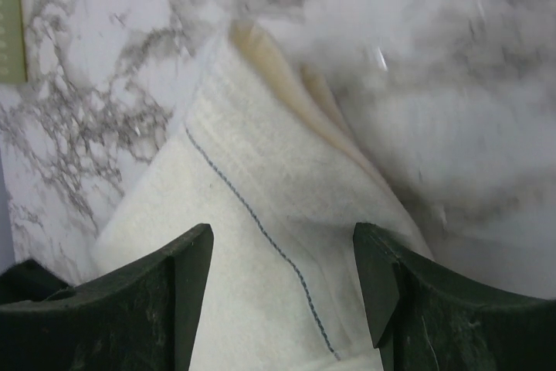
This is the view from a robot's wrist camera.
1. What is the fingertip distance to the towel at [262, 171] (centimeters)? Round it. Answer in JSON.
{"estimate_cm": 4}
